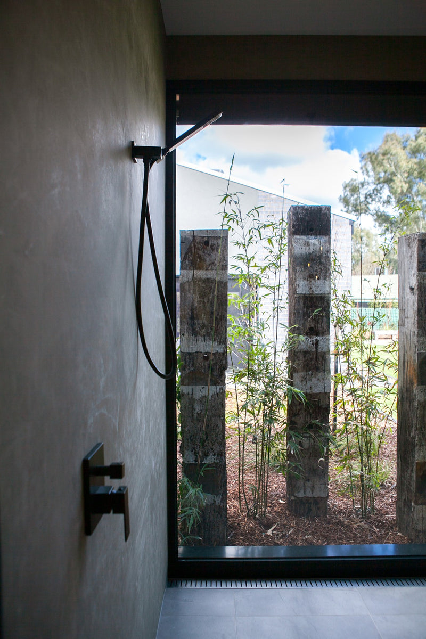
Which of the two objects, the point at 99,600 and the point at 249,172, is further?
the point at 249,172

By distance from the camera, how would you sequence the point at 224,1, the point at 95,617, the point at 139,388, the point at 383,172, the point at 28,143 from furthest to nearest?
1. the point at 383,172
2. the point at 224,1
3. the point at 139,388
4. the point at 95,617
5. the point at 28,143

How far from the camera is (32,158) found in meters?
0.54

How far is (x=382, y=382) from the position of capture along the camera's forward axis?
2160 millimetres

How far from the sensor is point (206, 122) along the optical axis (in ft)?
4.54

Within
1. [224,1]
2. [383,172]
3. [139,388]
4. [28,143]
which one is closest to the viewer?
[28,143]

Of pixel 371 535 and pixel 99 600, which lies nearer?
pixel 99 600

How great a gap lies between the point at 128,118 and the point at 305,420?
1.59 m

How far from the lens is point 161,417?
6.04ft

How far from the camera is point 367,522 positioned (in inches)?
83.7

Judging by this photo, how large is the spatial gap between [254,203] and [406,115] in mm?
874

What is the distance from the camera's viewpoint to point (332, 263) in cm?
212

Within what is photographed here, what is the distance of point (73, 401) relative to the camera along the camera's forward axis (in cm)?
70

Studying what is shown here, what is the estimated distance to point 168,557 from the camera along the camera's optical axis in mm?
1973

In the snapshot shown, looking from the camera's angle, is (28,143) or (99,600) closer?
(28,143)

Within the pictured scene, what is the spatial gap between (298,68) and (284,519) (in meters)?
2.24

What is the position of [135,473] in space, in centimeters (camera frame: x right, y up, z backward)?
(-23, -46, -124)

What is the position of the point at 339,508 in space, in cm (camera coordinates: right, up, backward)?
(66, -98, -213)

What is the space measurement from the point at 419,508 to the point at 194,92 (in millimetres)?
2346

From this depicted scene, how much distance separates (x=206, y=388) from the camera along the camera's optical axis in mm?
2029

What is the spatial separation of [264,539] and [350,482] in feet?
1.73

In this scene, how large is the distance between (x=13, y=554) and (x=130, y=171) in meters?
0.98

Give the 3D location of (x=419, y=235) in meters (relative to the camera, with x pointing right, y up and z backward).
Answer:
(1.01, 0.41, -2.01)
